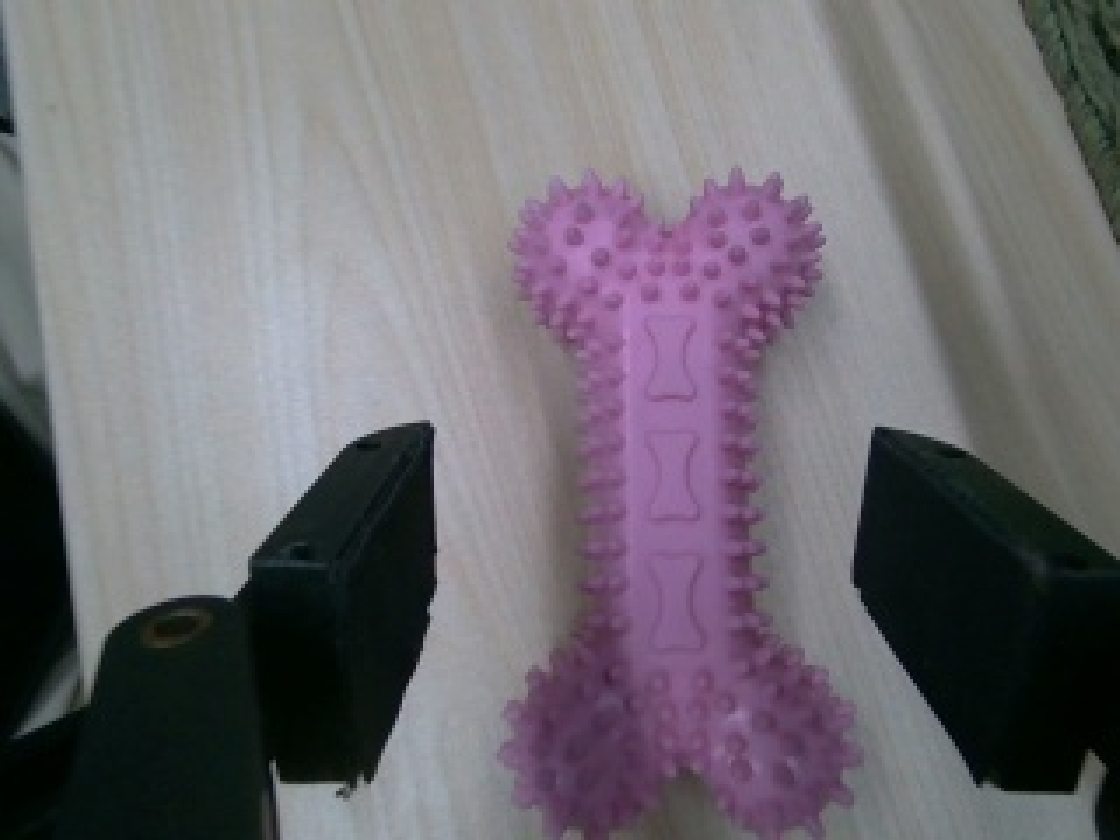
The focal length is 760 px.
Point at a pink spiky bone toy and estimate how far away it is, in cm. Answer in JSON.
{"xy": [673, 691], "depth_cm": 12.1}
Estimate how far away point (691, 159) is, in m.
0.17
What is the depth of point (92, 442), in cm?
16.2
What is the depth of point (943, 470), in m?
0.09
